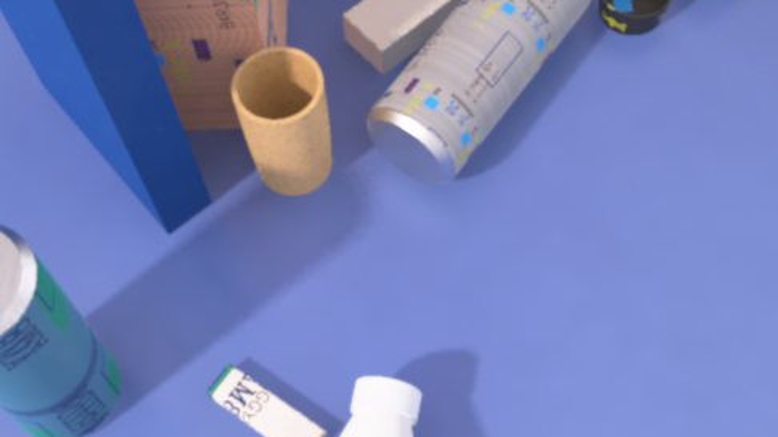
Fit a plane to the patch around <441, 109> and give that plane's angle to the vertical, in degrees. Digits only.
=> 69
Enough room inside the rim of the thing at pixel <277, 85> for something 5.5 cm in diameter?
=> no
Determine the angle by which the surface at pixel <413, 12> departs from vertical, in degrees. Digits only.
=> 89
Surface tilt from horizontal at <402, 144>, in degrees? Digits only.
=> 90
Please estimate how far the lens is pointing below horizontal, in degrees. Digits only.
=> 63
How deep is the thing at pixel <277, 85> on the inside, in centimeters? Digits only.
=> 6.7
